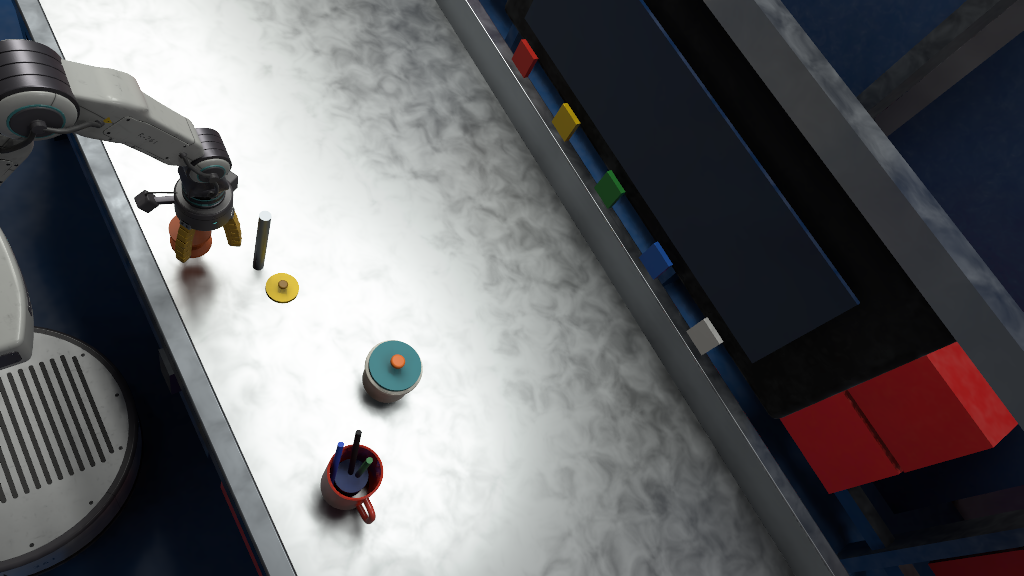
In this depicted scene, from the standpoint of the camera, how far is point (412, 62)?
1.72 metres

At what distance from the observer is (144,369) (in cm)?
200.5

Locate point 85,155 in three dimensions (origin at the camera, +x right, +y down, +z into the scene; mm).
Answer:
(-753, -234, 1262)

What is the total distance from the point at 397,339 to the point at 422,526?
35.1 cm

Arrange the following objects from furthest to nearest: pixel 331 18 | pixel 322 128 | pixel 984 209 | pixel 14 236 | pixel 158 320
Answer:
pixel 14 236
pixel 984 209
pixel 331 18
pixel 322 128
pixel 158 320

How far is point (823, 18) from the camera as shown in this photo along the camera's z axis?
6.773 feet

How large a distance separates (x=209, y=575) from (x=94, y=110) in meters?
1.41

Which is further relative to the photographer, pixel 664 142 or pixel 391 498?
pixel 664 142

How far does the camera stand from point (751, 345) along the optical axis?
1.32 m

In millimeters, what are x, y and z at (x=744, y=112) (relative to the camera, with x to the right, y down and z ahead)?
(400, -302, 1230)

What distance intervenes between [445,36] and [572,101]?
0.44 metres

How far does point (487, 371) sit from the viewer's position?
1421 millimetres

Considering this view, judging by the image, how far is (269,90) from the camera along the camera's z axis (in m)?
1.53

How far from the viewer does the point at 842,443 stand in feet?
7.20

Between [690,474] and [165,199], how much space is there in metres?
1.12

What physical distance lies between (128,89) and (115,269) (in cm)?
142.2

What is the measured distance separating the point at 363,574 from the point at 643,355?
743 mm

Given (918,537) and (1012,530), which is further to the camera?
(918,537)

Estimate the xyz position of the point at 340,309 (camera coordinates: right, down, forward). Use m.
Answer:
(-0.328, 0.041, 1.366)

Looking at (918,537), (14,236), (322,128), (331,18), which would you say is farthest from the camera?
(918,537)

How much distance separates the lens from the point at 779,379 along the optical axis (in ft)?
4.45

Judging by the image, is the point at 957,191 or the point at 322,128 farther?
the point at 957,191

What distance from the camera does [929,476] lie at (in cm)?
226.3
